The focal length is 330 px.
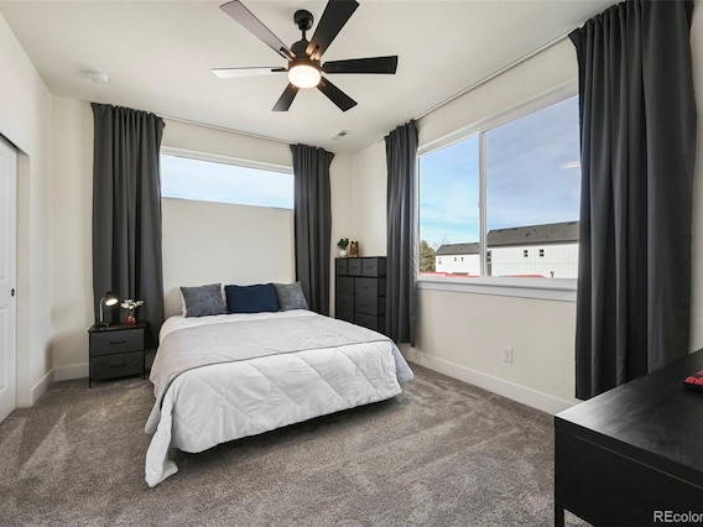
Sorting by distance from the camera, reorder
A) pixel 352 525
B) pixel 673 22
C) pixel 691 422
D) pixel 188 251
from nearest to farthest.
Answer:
pixel 691 422 → pixel 352 525 → pixel 673 22 → pixel 188 251

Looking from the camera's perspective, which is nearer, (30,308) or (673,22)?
(673,22)

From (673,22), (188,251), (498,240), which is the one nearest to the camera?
(673,22)

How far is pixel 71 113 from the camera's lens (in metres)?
3.14

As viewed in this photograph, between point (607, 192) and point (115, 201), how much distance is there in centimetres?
413

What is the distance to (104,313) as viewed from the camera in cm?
315

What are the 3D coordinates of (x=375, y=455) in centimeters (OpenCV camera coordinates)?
(13, 111, 192)

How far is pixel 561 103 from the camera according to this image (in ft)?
8.36

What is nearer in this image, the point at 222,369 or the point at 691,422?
the point at 691,422

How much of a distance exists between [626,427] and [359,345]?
5.87 ft

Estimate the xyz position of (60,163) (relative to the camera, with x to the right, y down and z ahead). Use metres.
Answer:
(-2.84, -0.97, 3.09)

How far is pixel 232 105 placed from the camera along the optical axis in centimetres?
328

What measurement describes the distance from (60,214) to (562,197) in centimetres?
444

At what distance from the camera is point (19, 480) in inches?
63.1

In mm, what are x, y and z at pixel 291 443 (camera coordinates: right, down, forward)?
(-378, 1118, 2040)

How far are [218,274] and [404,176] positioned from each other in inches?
95.6

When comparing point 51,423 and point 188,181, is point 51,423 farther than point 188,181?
No

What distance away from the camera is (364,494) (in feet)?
5.25

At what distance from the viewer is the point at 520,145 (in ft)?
9.34

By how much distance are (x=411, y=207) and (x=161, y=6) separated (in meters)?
2.65

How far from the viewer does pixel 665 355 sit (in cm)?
184

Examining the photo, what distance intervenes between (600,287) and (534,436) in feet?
3.36

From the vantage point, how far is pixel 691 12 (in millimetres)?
1857
